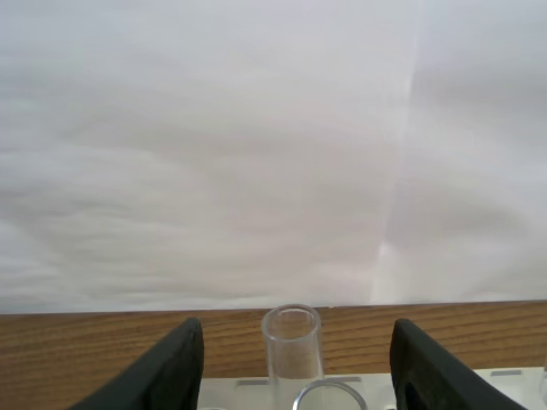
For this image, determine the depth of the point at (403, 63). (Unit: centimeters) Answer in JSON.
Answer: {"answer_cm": 22}
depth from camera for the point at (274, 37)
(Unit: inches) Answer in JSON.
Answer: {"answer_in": 8}
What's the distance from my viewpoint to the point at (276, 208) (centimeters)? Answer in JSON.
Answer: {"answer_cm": 26}
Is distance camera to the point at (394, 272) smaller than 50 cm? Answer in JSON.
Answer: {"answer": true}
